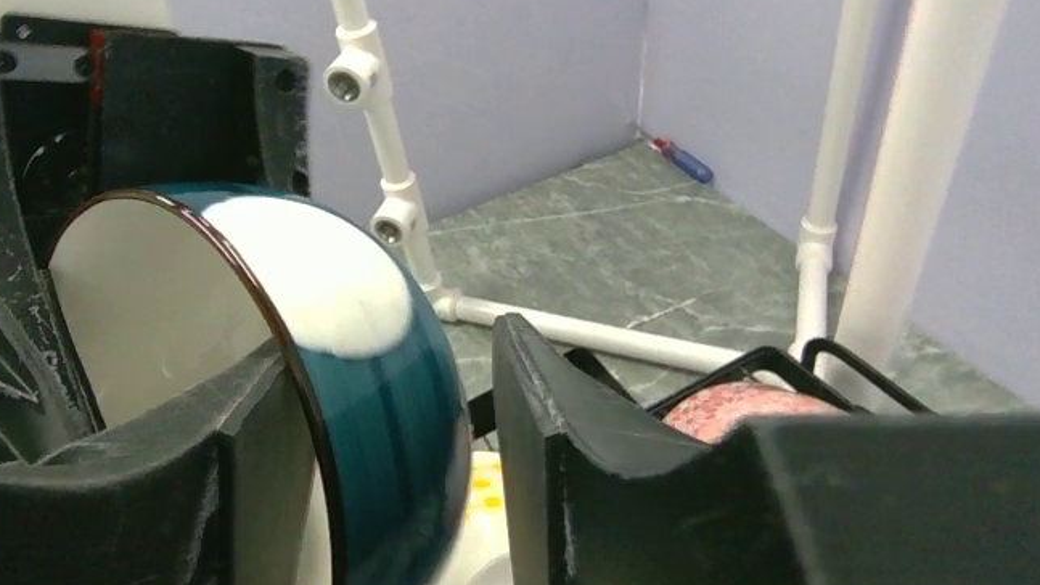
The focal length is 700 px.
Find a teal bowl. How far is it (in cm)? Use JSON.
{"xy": [201, 267], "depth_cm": 15.4}
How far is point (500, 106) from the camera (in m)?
0.87
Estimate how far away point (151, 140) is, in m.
0.20
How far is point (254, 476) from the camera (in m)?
0.09
